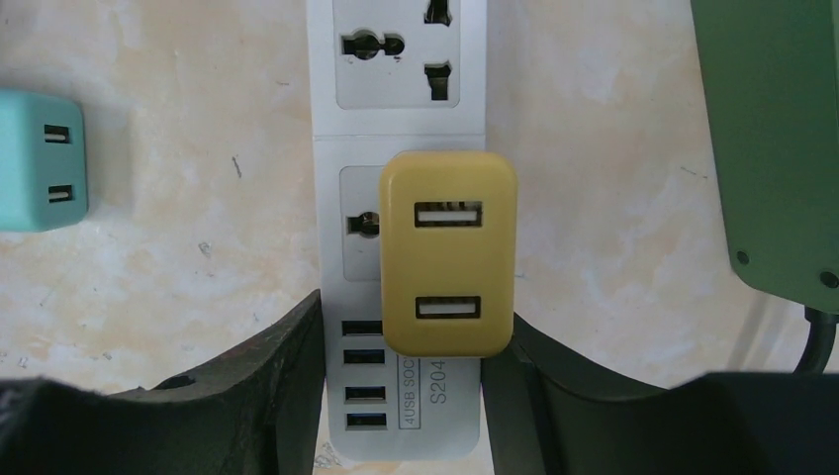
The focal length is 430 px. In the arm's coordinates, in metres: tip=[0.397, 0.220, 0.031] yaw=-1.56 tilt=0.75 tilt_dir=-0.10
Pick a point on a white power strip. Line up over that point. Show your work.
White power strip: at (397, 100)
Going straight down, the gripper lands at: (408, 299)
Gap right in the image ≈ -0.005 m
Gap up in the image ≈ 0.063 m
Image right, in the arm's axes = (cos(yaw), sin(yaw)) = (cos(-1.56), sin(-1.56)) = (0.011, -1.000)
Image up, in the arm's axes = (-sin(yaw), cos(yaw)) = (1.000, 0.011)
Move = gap right · image right + gap up · image up = -0.005 · (0.011, -1.000) + 0.063 · (1.000, 0.011) = (0.063, 0.006) m
Target = tip + move = (0.397, 0.220) + (0.063, 0.006) = (0.460, 0.226) m
Length of the move = √(0.063² + 0.006²) = 0.063 m
Already lined up (within 0.02 m)? 0.063 ≥ 0.02, so no
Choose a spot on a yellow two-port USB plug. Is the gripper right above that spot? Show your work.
Yellow two-port USB plug: at (447, 253)
Going straight down, the gripper lands at: (408, 299)
Gap right in the image ≈ 0.002 m
Gap up in the image ≈ 0.026 m
Image right, in the arm's axes = (cos(yaw), sin(yaw)) = (cos(-1.56), sin(-1.56)) = (0.011, -1.000)
Image up, in the arm's axes = (-sin(yaw), cos(yaw)) = (1.000, 0.011)
Move = gap right · image right + gap up · image up = 0.002 · (0.011, -1.000) + 0.026 · (1.000, 0.011) = (0.026, -0.002) m
Target = tip + move = (0.397, 0.220) + (0.026, -0.002) = (0.423, 0.218) m
Length of the move = √(0.026² + (-0.002)²) = 0.026 m
Lined up (within 0.02 m)? 0.026 ≥ 0.02, so no
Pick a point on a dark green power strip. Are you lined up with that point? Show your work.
Dark green power strip: at (772, 129)
Going straight down, the gripper lands at: (408, 299)
Gap right in the image ≈ 0.117 m
Gap up in the image ≈ 0.059 m
Image right, in the arm's axes = (cos(yaw), sin(yaw)) = (cos(-1.56), sin(-1.56)) = (0.011, -1.000)
Image up, in the arm's axes = (-sin(yaw), cos(yaw)) = (1.000, 0.011)
Move = gap right · image right + gap up · image up = 0.117 · (0.011, -1.000) + 0.059 · (1.000, 0.011) = (0.060, -0.116) m
Target = tip + move = (0.397, 0.220) + (0.060, -0.116) = (0.457, 0.104) m
Length of the move = √(0.060² + (-0.116)²) = 0.131 m
Lined up (within 0.02 m)? 0.131 ≥ 0.02, so no
